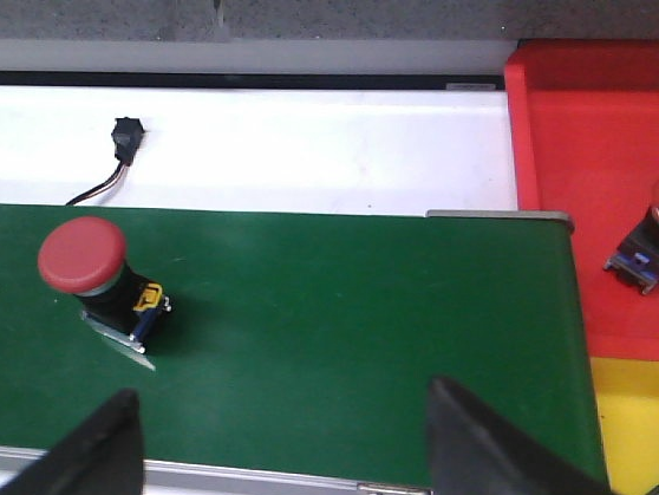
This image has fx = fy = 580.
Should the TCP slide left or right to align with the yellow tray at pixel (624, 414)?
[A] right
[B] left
[A] right
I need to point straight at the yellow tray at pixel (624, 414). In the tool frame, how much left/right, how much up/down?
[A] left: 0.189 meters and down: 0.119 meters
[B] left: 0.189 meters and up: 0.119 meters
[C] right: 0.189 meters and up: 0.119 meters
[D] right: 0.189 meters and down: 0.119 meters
[D] right: 0.189 meters and down: 0.119 meters
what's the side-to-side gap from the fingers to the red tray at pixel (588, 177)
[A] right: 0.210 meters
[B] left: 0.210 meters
[A] right: 0.210 meters
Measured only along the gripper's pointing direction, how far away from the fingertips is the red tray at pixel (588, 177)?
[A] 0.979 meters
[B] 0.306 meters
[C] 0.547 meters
[B] 0.306 meters
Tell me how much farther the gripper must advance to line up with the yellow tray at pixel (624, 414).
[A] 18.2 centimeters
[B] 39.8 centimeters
[A] 18.2 centimeters
